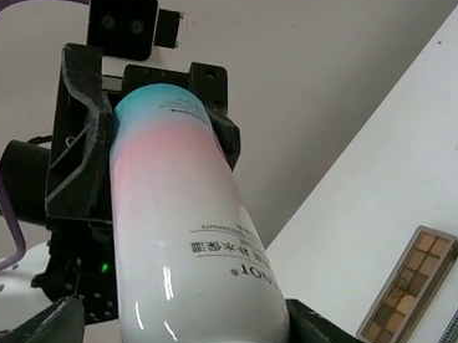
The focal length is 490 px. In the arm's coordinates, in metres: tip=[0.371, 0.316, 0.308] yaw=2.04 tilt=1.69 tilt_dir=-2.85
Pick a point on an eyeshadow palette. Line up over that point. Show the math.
Eyeshadow palette: pixel (432, 251)
Where the gripper would land: right of the picture
Gap right in the picture ≈ -0.025 m
Gap up in the picture ≈ 0.260 m
Picture right, in the arm's axes = (cos(yaw), sin(yaw)) = (cos(2.04), sin(2.04)) = (-0.452, 0.892)
Picture up, in the arm's axes = (-sin(yaw), cos(yaw)) = (-0.892, -0.452)
Move = gap right × picture right + gap up × picture up = -0.025 × (-0.452, 0.892) + 0.260 × (-0.892, -0.452) = (-0.221, -0.140) m
Goal = tip + move = (0.371, 0.316) + (-0.221, -0.140) = (0.150, 0.176) m
Distance to move = √((-0.221)² + (-0.140)²) = 0.262 m
Lined up already (within 0.02 m)? 0.262 ≥ 0.02, so no
